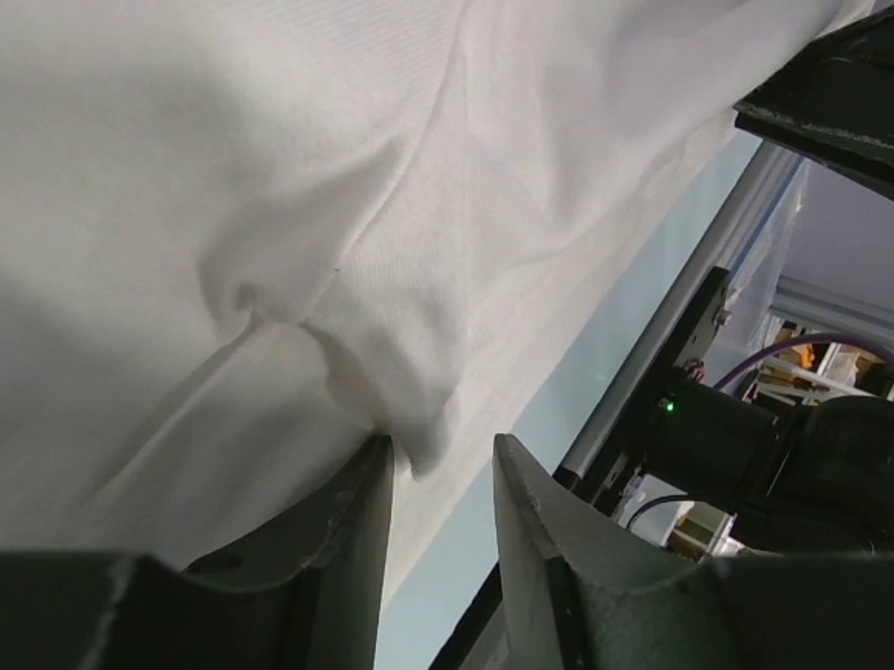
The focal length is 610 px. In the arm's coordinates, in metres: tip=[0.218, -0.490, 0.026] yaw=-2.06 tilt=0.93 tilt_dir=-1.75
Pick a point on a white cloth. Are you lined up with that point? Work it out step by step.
White cloth: pixel (257, 232)
Where the gripper would land if lowered straight down: (437, 447)
Gap right in the picture ≈ -0.038 m
Gap up in the picture ≈ 0.068 m
Picture right, in the arm's axes = (cos(yaw), sin(yaw)) = (cos(-2.06), sin(-2.06)) = (-0.470, -0.883)
Picture up, in the arm's axes = (-sin(yaw), cos(yaw)) = (0.883, -0.470)
Move = gap right × picture right + gap up × picture up = -0.038 × (-0.470, -0.883) + 0.068 × (0.883, -0.470) = (0.078, 0.002) m
Target = tip + move = (0.218, -0.490) + (0.078, 0.002) = (0.296, -0.488) m
Distance to move = √(0.078² + 0.002²) = 0.078 m
Lined up (within 0.02 m)? 0.078 ≥ 0.02, so no
